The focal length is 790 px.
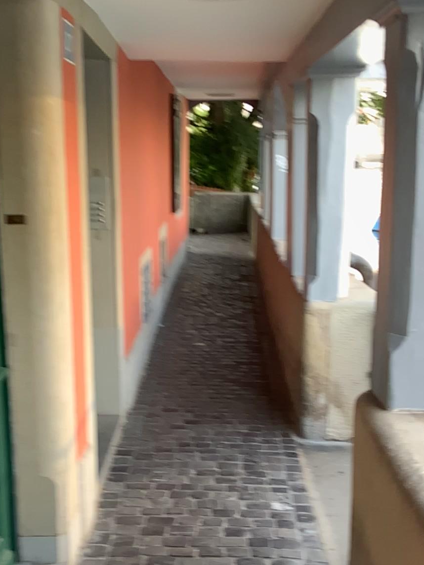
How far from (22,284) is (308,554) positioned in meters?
1.47

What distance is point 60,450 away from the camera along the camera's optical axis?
2887 millimetres

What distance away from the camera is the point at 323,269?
402cm

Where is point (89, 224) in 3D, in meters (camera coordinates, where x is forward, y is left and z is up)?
(4.09, 0.63, 0.30)

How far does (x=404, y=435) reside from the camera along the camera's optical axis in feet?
6.83

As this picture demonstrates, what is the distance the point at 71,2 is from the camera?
310 cm

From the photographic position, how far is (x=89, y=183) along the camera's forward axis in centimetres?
410

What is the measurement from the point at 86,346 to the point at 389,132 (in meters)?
2.03

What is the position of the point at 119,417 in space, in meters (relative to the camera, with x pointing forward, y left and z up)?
(4.41, 0.53, -0.77)

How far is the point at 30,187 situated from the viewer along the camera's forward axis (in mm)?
2565

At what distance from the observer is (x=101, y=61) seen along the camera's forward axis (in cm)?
417

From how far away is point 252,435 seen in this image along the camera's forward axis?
4.25 m

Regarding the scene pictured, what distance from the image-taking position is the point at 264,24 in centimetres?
360

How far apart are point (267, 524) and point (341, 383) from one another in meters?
1.13

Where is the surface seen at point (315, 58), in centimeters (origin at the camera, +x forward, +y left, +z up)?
(393, -50, 108)
